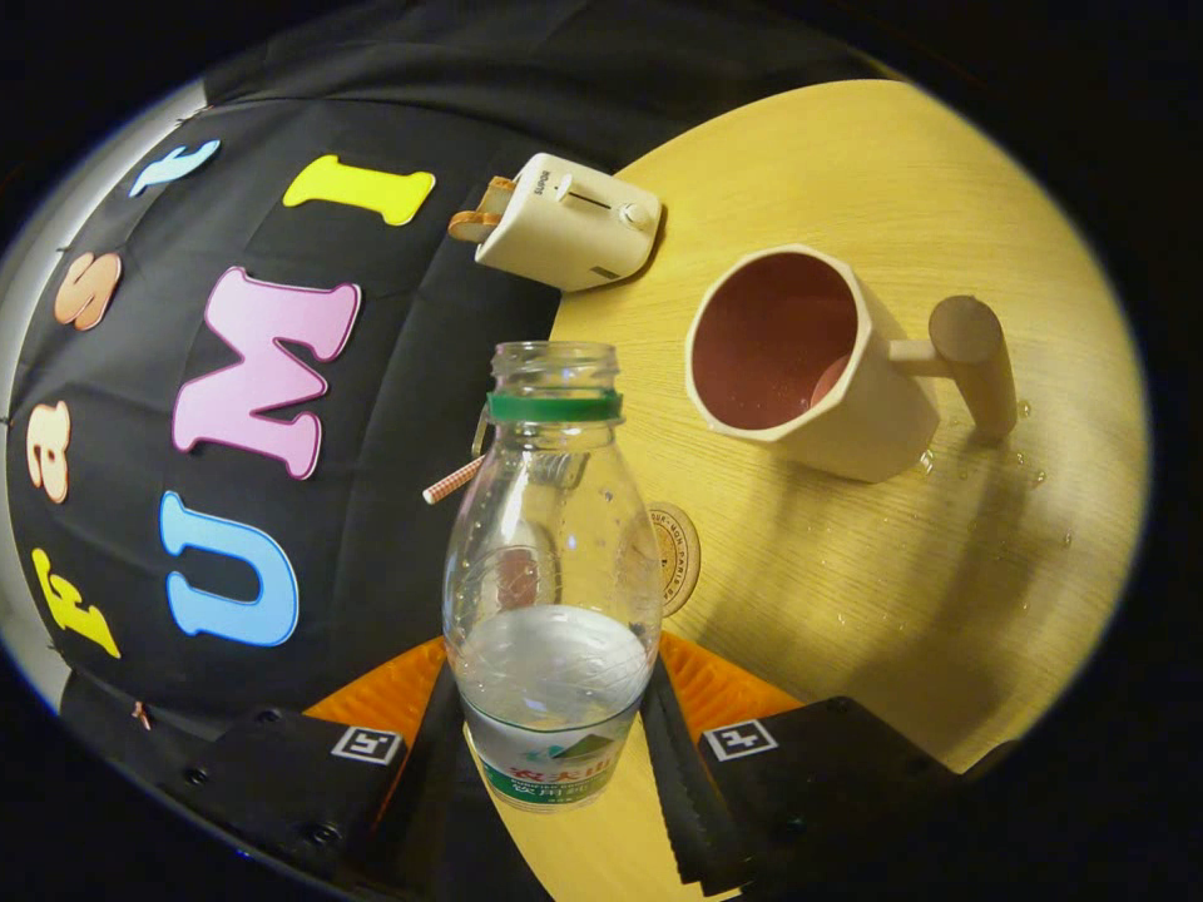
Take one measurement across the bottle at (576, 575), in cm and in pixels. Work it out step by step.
Actual size ≈ 5.3 cm
Opposite edges: (445, 575), (658, 575)
Size in pixels = 658 − 445 = 213 px
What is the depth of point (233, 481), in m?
0.531
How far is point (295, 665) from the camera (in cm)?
59.8
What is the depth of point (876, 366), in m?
0.092
